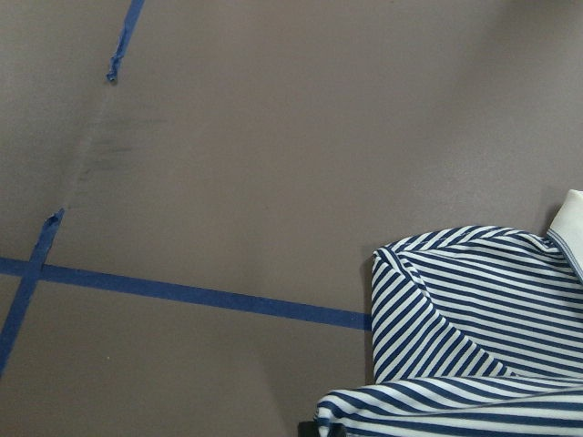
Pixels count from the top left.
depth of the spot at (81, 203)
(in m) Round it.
around 0.28 m

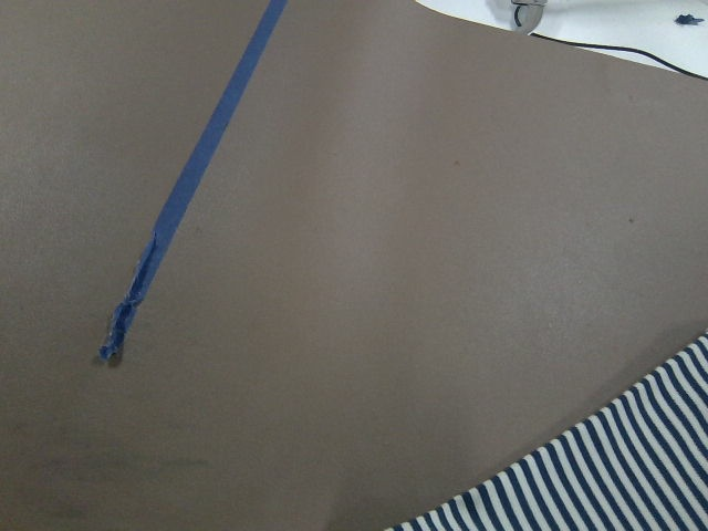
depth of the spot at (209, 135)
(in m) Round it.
around 0.25 m

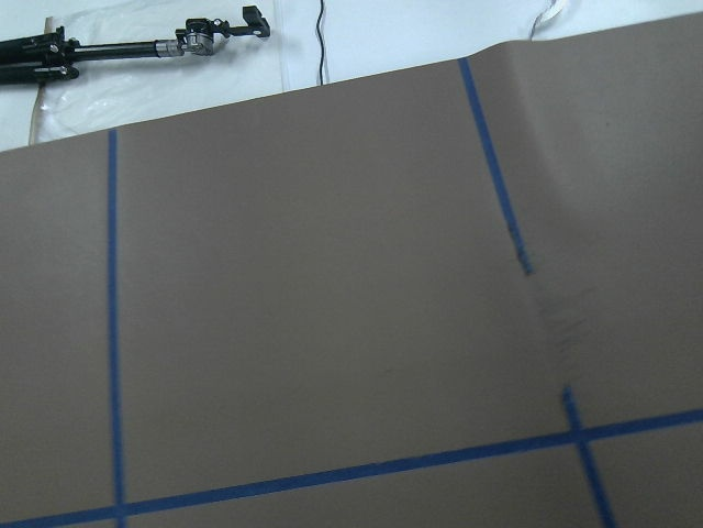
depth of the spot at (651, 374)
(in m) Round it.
around 0.43 m

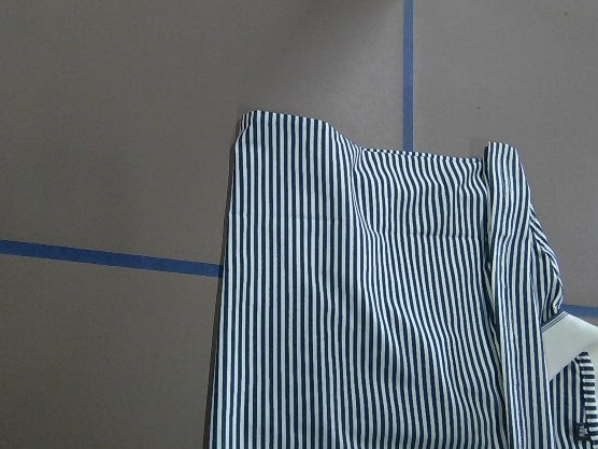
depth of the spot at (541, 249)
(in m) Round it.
around 0.45 m

